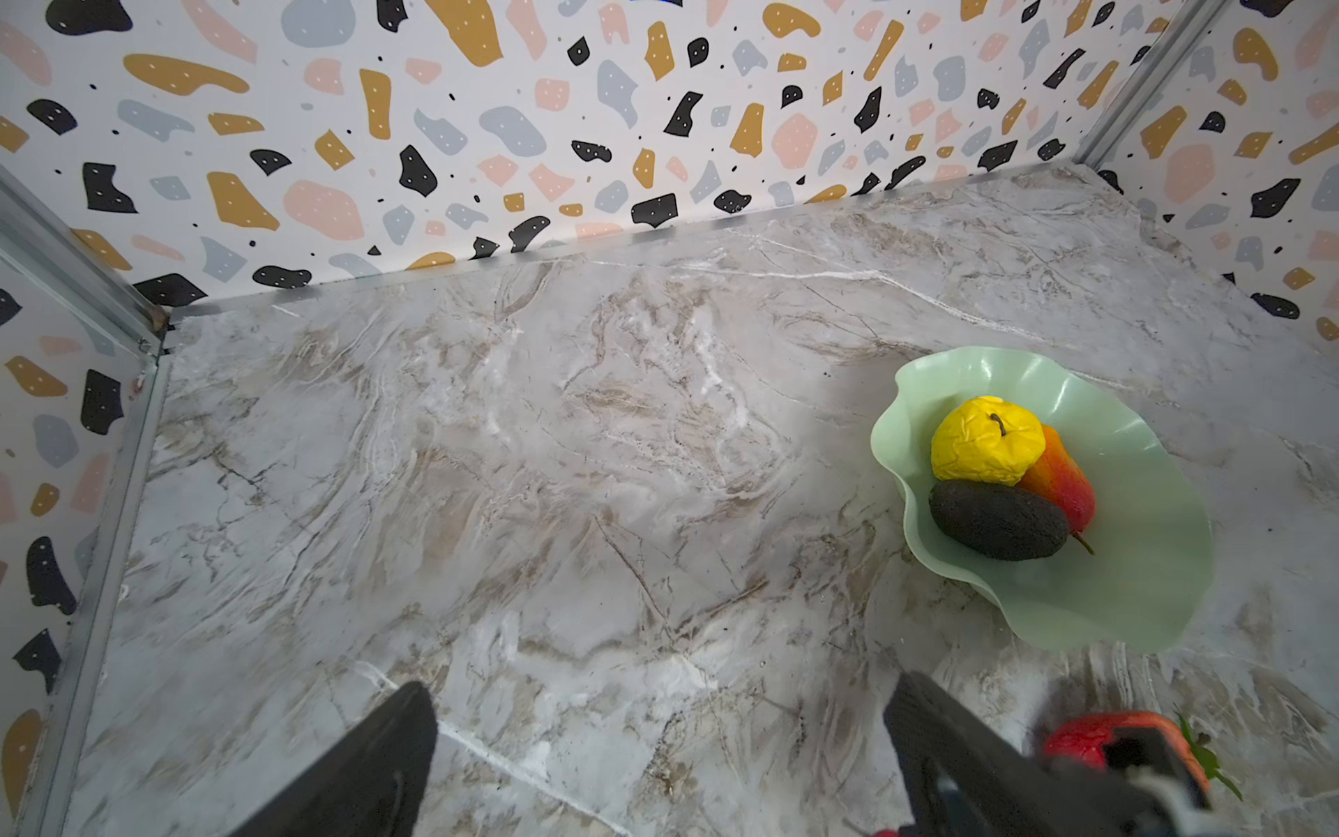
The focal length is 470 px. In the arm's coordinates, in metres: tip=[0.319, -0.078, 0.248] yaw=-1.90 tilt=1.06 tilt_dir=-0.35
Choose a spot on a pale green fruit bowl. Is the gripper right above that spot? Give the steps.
Pale green fruit bowl: pixel (1127, 594)
Going straight down, the gripper lands at: (641, 750)
Offset right in the picture ≈ 0.327 m
Offset up in the picture ≈ 0.081 m
Picture right, in the arm's axes = (cos(yaw), sin(yaw)) = (cos(-1.90), sin(-1.90)) = (-0.323, -0.946)
Picture up, in the arm's axes = (-sin(yaw), cos(yaw)) = (0.946, -0.323)
Move = offset right × picture right + offset up × picture up = 0.327 × (-0.323, -0.946) + 0.081 × (0.946, -0.323) = (-0.029, -0.336) m
Goal = tip + move = (0.319, -0.078) + (-0.029, -0.336) = (0.290, -0.414) m
Distance to move = √((-0.029)² + (-0.336)²) = 0.337 m
Lined up (within 0.02 m)? 0.337 ≥ 0.02, so no
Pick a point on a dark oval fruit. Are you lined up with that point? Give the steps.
Dark oval fruit: pixel (1011, 524)
Going straight down, the gripper lands at: (641, 750)
Offset right in the picture ≈ 0.255 m
Offset up in the picture ≈ 0.122 m
Picture right, in the arm's axes = (cos(yaw), sin(yaw)) = (cos(-1.90), sin(-1.90)) = (-0.323, -0.946)
Picture up, in the arm's axes = (-sin(yaw), cos(yaw)) = (0.946, -0.323)
Move = offset right × picture right + offset up × picture up = 0.255 × (-0.323, -0.946) + 0.122 × (0.946, -0.323) = (0.033, -0.281) m
Goal = tip + move = (0.319, -0.078) + (0.033, -0.281) = (0.352, -0.359) m
Distance to move = √(0.033² + (-0.281)²) = 0.283 m
Lined up (within 0.02 m)? 0.283 ≥ 0.02, so no
